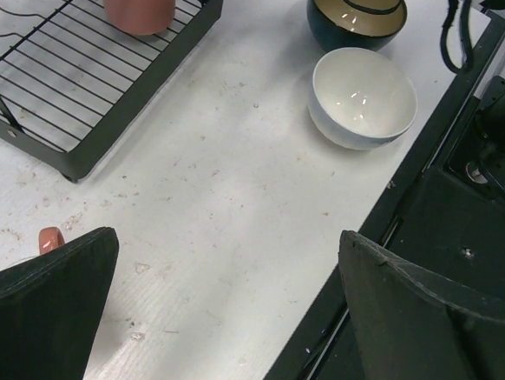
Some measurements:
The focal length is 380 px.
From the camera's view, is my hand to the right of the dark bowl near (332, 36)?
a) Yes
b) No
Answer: b) No
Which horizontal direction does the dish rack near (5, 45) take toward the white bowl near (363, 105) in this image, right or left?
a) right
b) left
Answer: a) right
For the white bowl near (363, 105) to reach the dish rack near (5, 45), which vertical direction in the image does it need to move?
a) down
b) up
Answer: b) up
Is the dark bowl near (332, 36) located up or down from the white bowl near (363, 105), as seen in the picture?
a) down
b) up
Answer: b) up
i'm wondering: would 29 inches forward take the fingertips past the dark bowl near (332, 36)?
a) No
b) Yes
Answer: b) Yes
